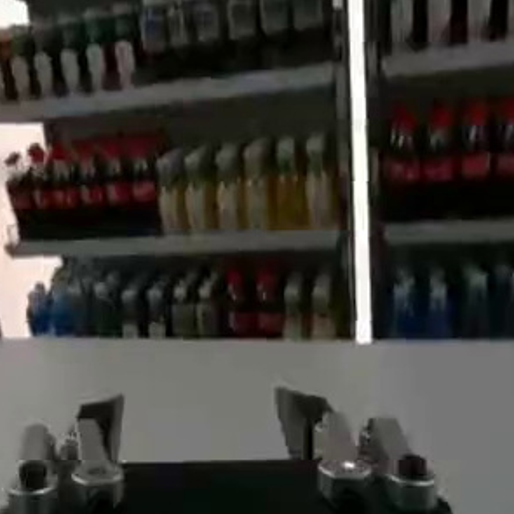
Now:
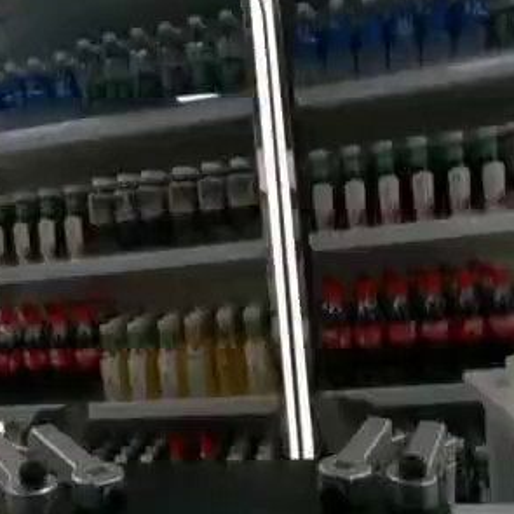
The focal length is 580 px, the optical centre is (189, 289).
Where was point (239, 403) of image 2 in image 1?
[299, 237]
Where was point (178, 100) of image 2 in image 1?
out of view
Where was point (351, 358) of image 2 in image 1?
[418, 192]
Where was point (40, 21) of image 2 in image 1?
out of view
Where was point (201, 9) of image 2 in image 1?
out of view
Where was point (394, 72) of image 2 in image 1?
out of view
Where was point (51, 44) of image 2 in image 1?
out of view
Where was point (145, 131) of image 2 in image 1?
out of view
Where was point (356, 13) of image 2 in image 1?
out of view
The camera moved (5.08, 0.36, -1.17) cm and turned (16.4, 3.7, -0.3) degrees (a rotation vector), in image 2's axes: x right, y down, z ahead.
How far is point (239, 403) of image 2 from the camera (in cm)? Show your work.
In image 1: (299, 237)
Lens distortion: small
With the camera's turn undone = (299, 237) rotated by (-16.4, -3.7, 0.3) degrees = (262, 405)
Shift in x = 262 − 239 = 23 px
Pixels from centre = 262 − 189 = 73 px
Depth = (focal length × move right − pixels from centre × move ahead) ÷ shift = (580 × 5.08 − 73 × (-1.17)) ÷ 23 = (2946.4 − (-85.41)) ÷ 23 = 3031.81 ÷ 23 = 131.8 cm
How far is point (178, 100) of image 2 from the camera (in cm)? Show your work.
In image 1: out of view, so can't triangulate
Depth by eye ≈ 145.0 cm
